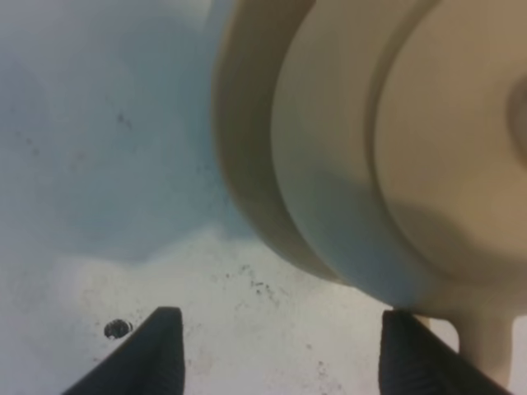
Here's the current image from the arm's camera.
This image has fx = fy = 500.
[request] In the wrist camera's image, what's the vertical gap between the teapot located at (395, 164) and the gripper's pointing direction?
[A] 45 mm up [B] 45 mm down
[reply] [A]
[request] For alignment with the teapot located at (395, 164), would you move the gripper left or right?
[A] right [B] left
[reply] [A]
